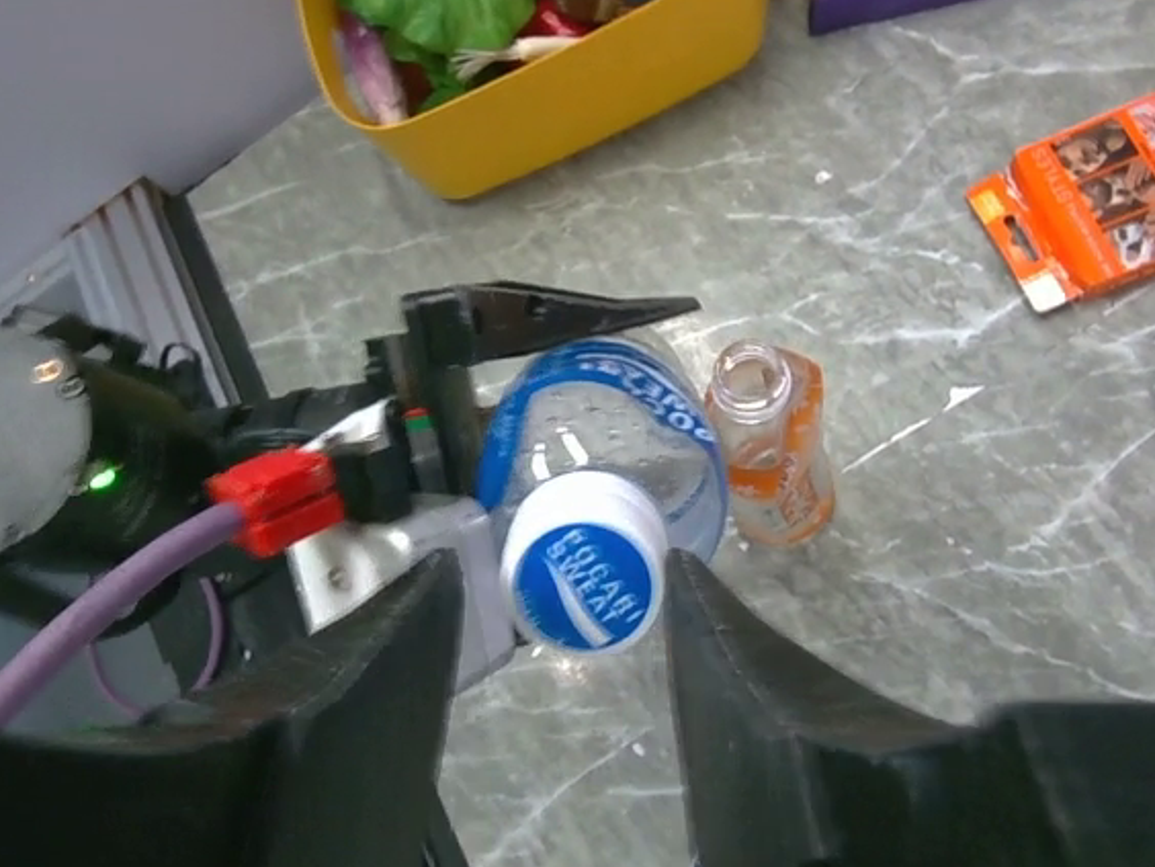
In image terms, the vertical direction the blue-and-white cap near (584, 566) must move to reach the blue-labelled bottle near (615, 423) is up.
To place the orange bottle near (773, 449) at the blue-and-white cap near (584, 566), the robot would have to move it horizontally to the left in the image.
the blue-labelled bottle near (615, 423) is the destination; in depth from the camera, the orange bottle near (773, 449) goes closer
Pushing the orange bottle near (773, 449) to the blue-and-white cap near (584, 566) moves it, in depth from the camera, closer
